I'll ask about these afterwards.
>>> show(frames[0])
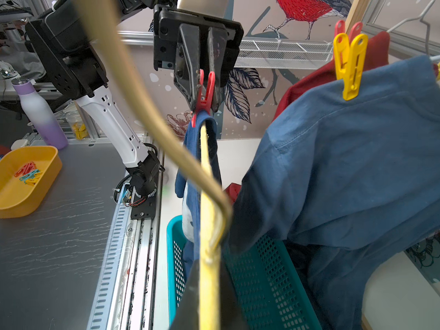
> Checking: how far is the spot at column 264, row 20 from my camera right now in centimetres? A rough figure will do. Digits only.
63
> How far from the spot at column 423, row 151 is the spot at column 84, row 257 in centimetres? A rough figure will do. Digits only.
71
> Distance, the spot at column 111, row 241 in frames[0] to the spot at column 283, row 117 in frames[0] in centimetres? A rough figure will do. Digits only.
53
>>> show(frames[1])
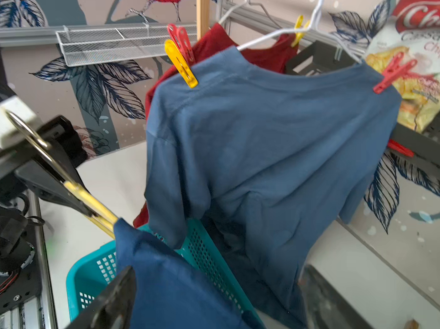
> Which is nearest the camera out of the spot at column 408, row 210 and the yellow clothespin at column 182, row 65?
yellow clothespin at column 182, row 65
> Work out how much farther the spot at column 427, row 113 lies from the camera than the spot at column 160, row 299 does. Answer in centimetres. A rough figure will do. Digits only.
15
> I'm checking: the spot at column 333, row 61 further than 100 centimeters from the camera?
no
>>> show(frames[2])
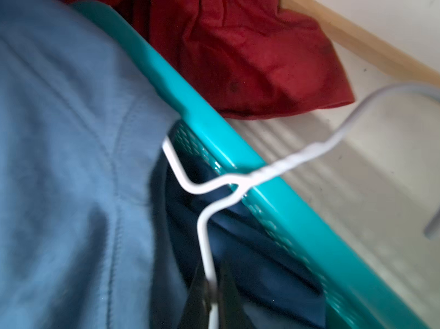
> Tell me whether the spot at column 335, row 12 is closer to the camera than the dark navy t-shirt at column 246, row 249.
no
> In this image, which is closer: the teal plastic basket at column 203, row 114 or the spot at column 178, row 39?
teal plastic basket at column 203, row 114
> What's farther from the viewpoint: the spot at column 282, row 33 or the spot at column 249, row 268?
spot at column 282, row 33
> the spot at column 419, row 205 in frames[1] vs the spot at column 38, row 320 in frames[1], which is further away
spot at column 419, row 205 in frames[1]
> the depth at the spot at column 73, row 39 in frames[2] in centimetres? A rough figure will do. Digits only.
8
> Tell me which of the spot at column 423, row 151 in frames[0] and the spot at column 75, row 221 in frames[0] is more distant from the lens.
spot at column 75, row 221 in frames[0]
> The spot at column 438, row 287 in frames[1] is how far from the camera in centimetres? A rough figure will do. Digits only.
55
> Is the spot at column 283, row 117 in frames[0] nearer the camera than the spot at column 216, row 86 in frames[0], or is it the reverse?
spot at column 216, row 86 in frames[0]
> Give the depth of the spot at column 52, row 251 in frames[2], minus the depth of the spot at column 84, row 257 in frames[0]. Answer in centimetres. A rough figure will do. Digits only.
-40
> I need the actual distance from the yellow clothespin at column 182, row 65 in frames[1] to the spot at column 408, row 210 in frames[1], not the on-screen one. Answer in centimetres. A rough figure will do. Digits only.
65
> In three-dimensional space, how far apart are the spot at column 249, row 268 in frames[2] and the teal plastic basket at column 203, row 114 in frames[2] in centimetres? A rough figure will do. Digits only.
8
